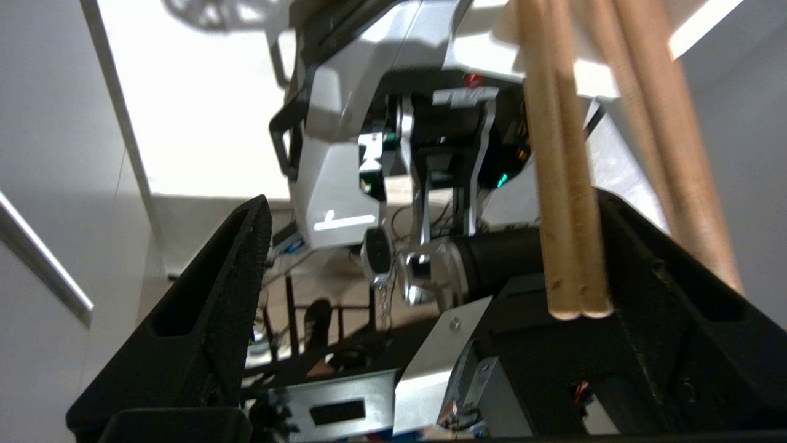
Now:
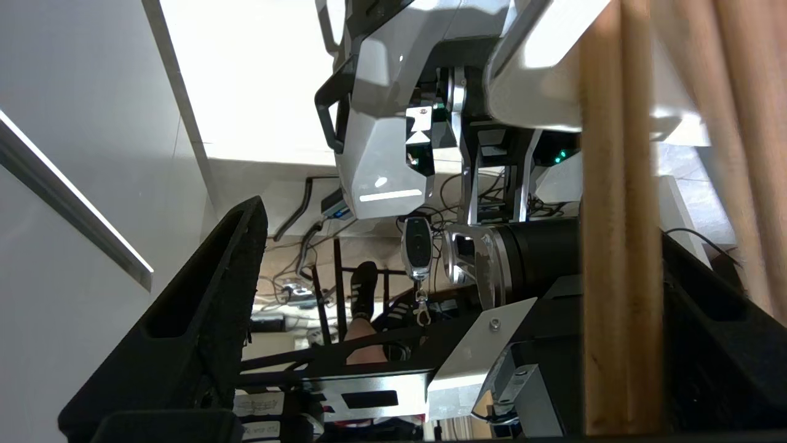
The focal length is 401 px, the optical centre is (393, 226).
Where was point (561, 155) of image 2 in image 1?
[503, 178]
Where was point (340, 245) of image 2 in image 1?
[292, 282]
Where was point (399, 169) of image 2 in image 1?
[352, 195]
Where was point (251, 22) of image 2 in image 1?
[202, 57]
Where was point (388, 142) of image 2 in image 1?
[342, 169]
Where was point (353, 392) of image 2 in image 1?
[320, 403]
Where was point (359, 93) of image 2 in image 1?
[313, 118]
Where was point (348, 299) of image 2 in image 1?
[301, 341]
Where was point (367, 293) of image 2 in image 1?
[322, 330]
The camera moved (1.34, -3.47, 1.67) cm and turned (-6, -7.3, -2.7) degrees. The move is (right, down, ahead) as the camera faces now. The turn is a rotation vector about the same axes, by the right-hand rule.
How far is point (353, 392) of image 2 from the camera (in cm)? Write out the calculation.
In image 1: (320, 403)
Lens distortion: small
Without the rotation = (320, 403) rotated by (6, 7.3, 2.7) degrees = (367, 350)
Parallax in y = 350 − 392 = -42 px
Pixels from centre = 350 − 226 = 124 px
Depth = (focal length × move down − pixels from centre × move ahead) / parallax = (401 × (-3.47) − 124 × 1.67) / (-42) = (-1391.47 − 207.08) / (-42) = -1598.55 / (-42) = 38.1 cm
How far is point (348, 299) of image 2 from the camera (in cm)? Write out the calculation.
In image 1: (301, 341)
Lens distortion: small
Without the rotation = (301, 341) rotated by (6, 7.3, 2.7) degrees = (351, 292)
Parallax in y = 292 − 299 = -7 px, too small to triangulate
Depth ≈ 172.0 cm
